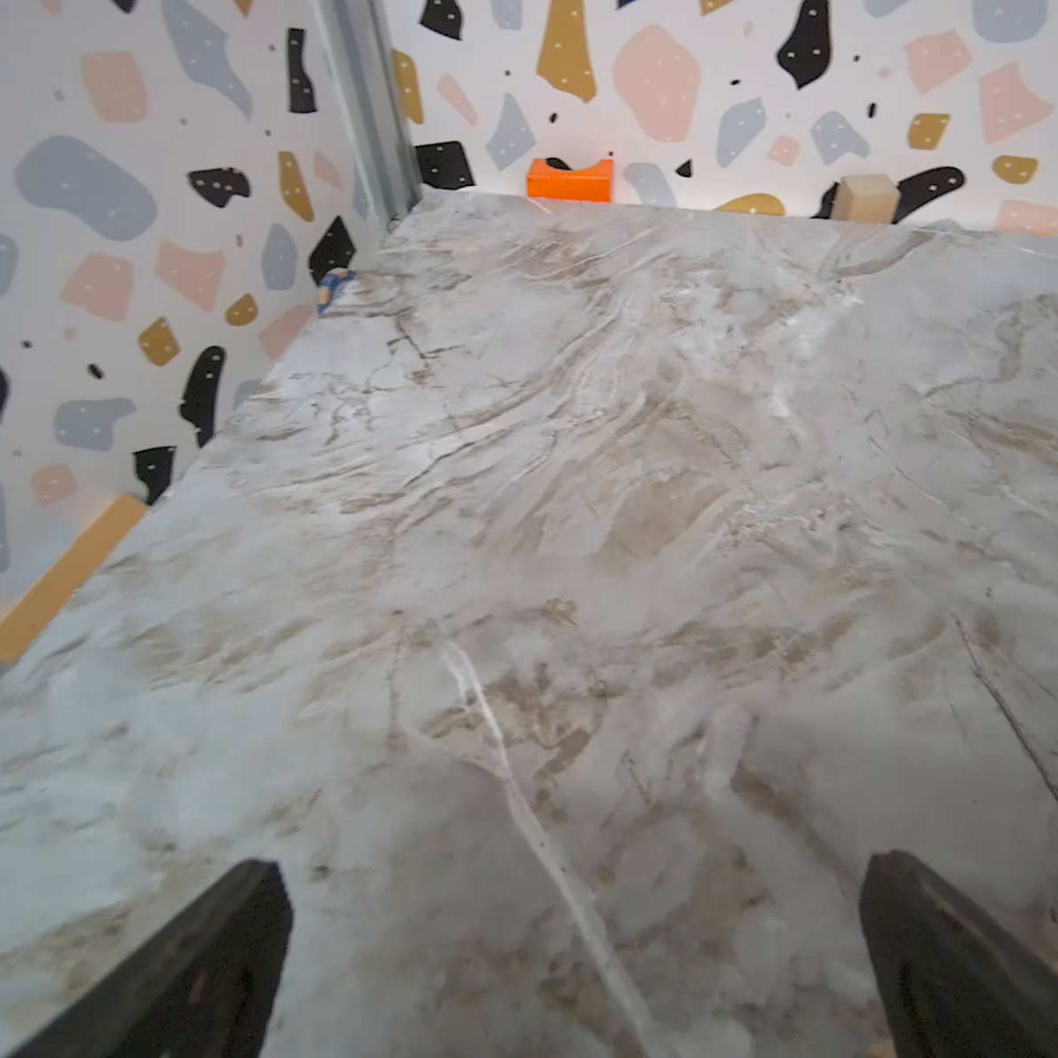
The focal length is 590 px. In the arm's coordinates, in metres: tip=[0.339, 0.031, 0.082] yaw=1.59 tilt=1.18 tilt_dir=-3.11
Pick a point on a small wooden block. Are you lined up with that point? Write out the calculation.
Small wooden block: pixel (37, 600)
Spot straight below the gripper: (585, 963)
Offset right in the image ~ -0.238 m
Offset up in the image ~ 0.129 m
Image right, in the arm's axes = (cos(yaw), sin(yaw)) = (cos(1.59), sin(1.59)) = (-0.019, 1.000)
Image up, in the arm's axes = (-sin(yaw), cos(yaw)) = (-1.000, -0.019)
Move = offset right * image right + offset up * image up = -0.238 * (-0.019, 1.000) + 0.129 * (-1.000, -0.019) = (-0.124, -0.240) m
Target = tip + move = (0.339, 0.031) + (-0.124, -0.240) = (0.215, -0.209) m
Length of the move = sqrt((-0.124)**2 + (-0.240)**2) = 0.270 m
Lined up (within 0.02 m)? 0.270 >= 0.02, so no
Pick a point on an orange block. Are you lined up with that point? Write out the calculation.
Orange block: pixel (584, 185)
Spot straight below the gripper: (585, 963)
Offset right in the image ~ 0.003 m
Offset up in the image ~ 0.427 m
Image right, in the arm's axes = (cos(yaw), sin(yaw)) = (cos(1.59), sin(1.59)) = (-0.019, 1.000)
Image up, in the arm's axes = (-sin(yaw), cos(yaw)) = (-1.000, -0.019)
Move = offset right * image right + offset up * image up = 0.003 * (-0.019, 1.000) + 0.427 * (-1.000, -0.019) = (-0.427, -0.005) m
Target = tip + move = (0.339, 0.031) + (-0.427, -0.005) = (-0.088, 0.026) m
Length of the move = sqrt((-0.427)**2 + (-0.005)**2) = 0.427 m
Lined up (within 0.02 m)? 0.427 >= 0.02, so no
